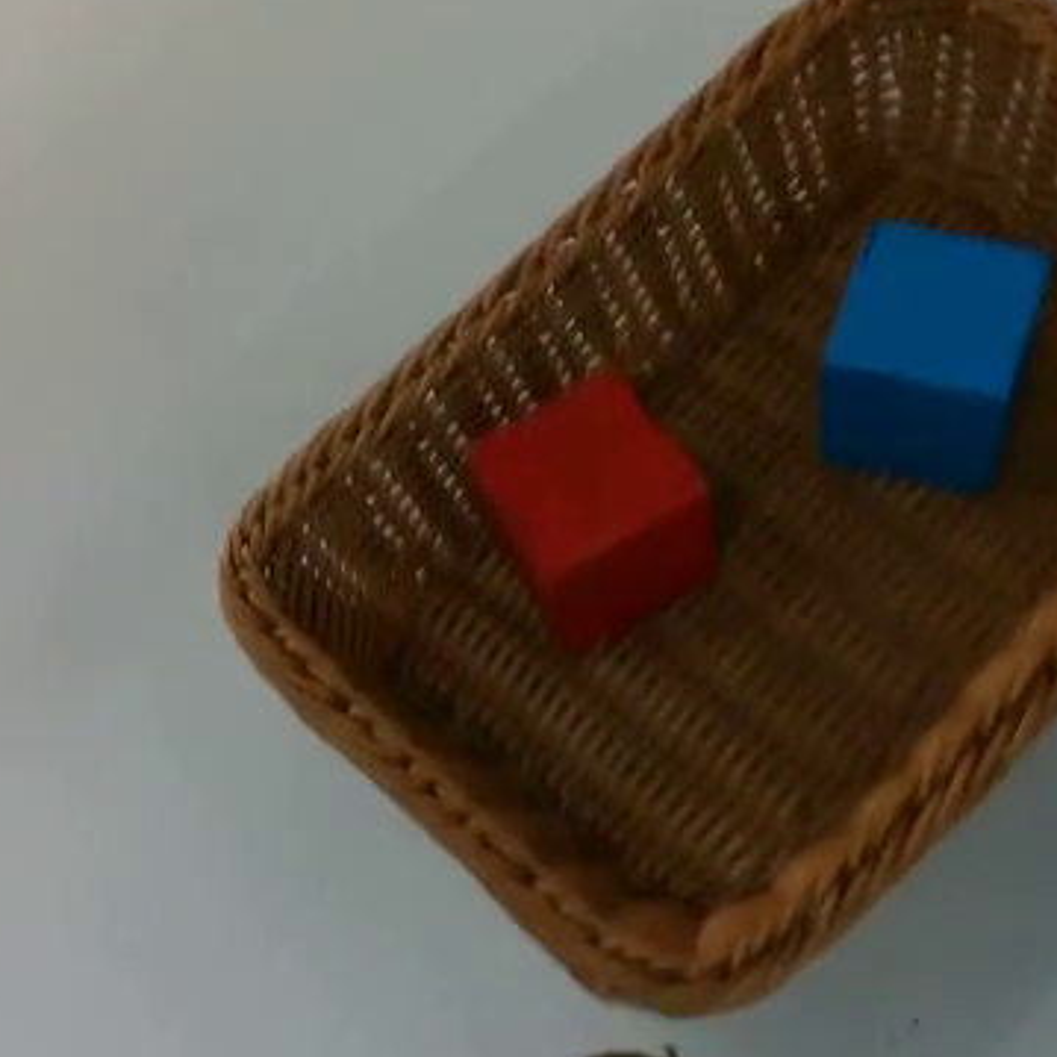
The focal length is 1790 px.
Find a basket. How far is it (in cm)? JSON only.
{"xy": [693, 796], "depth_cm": 48.8}
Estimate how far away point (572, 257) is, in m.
0.50
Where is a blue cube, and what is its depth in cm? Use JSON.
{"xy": [934, 325], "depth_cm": 47.9}
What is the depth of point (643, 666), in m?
0.51
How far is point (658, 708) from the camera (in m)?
0.50
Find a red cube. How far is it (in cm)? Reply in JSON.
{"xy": [602, 507], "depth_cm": 47.0}
